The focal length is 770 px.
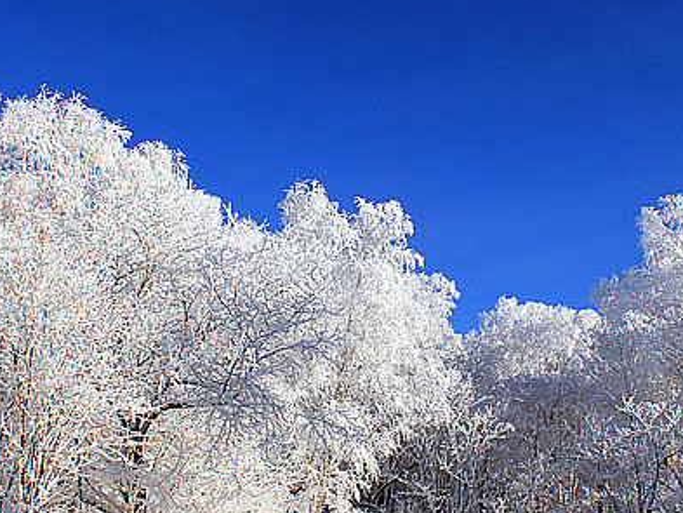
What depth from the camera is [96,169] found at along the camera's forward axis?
1763 centimetres

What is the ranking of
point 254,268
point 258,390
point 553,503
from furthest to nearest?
point 553,503, point 254,268, point 258,390

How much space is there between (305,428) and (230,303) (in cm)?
255

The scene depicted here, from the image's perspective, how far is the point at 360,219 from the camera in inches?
958

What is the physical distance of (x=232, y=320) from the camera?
1312cm

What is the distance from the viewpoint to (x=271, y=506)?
591 inches

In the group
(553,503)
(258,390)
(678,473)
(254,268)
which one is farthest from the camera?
(553,503)

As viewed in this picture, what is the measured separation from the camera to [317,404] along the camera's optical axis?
680 inches

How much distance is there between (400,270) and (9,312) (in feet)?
48.2

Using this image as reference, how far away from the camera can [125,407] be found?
1169 cm

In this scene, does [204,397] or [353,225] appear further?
[353,225]

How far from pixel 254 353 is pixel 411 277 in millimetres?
12814

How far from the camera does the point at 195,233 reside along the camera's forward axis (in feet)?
48.0

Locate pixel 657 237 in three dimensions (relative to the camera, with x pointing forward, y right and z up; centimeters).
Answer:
(2508, 1054, 63)

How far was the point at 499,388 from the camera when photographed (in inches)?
1223

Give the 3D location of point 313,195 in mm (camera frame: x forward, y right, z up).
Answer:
(24426, -843, 1919)

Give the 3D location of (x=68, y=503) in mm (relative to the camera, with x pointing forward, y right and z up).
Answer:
(12491, -4302, -3914)

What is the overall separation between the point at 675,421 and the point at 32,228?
681 inches

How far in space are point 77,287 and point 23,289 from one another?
693mm

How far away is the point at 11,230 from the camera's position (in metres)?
12.6

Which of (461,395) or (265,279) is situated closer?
(265,279)

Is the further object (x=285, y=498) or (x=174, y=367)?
(x=285, y=498)

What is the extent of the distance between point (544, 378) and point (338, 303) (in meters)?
14.9
